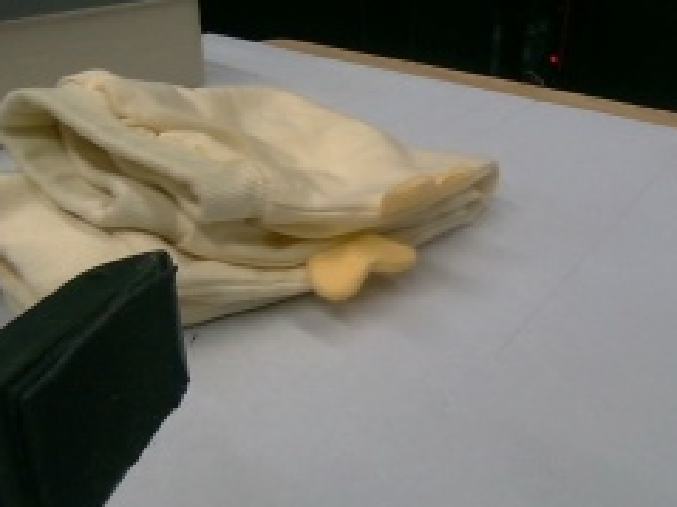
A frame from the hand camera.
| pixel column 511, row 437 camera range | 0.183 meters. |
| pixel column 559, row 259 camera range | 0.268 meters. |
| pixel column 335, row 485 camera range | 0.176 meters. |
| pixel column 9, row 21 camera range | 0.393 meters. |
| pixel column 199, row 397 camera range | 0.210 meters. |
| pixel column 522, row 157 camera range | 0.369 meters. |
